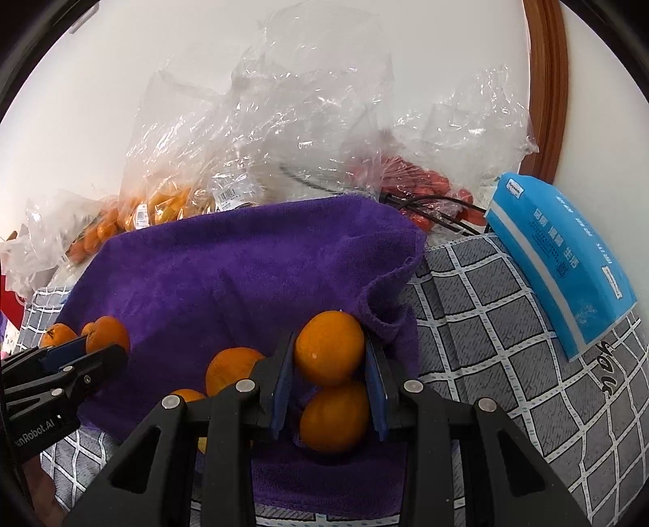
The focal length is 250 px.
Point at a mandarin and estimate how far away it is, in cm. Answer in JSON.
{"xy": [330, 345], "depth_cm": 10.2}
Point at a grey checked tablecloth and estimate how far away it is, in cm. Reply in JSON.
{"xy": [487, 324], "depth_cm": 14.6}
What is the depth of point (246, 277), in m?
0.199
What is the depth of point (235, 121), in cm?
22.1
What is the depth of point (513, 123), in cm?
19.7
